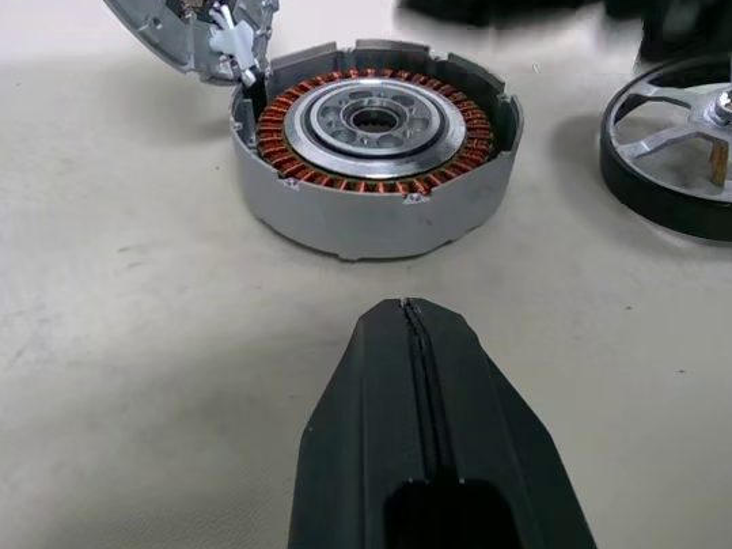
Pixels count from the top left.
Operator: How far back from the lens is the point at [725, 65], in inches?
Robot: 7.7 inches.
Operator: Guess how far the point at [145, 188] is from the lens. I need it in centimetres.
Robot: 18.5 centimetres.
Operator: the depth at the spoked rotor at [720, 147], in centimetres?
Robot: 17.2 centimetres.
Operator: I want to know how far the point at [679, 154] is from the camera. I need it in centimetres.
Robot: 19.5 centimetres.
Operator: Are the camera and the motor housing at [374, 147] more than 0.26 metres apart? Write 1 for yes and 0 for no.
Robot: 0
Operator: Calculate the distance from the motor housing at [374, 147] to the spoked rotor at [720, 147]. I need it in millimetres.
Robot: 113 millimetres.
